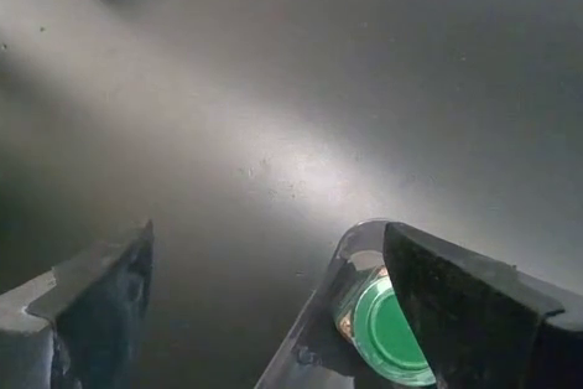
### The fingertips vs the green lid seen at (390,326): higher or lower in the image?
The fingertips are higher in the image.

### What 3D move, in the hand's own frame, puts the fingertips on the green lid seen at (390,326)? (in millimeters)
Measured from the fingertips in the gripper's own frame, the green lid seen at (390,326) lies 55 mm to the right, 65 mm down and 38 mm forward.

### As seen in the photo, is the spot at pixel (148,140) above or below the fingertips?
The spot at pixel (148,140) appears above the fingertips in the photo.

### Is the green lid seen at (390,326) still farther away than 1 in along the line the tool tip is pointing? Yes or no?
yes

